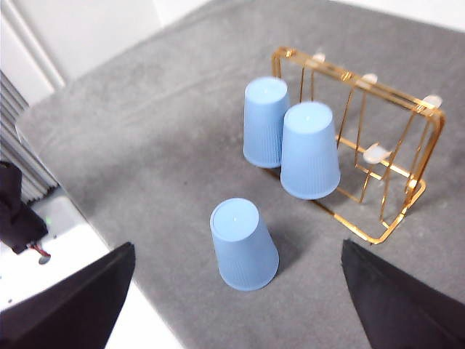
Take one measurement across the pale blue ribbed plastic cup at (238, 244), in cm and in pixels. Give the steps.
Real size ≈ 7.0 cm
Edge pixels: (215, 249), (271, 238)
Size in pixels = √((271 - 215)² + (249 - 238)²) = 57 px
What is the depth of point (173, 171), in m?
0.573
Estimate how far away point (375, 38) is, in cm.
71.3
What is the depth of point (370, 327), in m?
0.102
